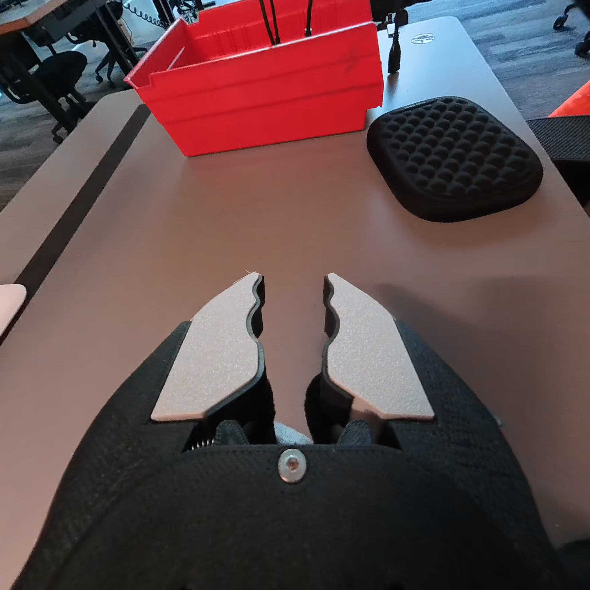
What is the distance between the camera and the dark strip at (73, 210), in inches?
14.5 inches
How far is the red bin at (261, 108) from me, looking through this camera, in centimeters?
30.2 centimeters
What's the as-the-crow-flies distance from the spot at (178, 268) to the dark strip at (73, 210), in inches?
9.6 inches
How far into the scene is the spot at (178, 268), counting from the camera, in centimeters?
26.9 centimeters
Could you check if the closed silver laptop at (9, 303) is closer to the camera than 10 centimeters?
No
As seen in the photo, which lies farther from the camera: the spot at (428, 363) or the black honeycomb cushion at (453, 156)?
The black honeycomb cushion at (453, 156)
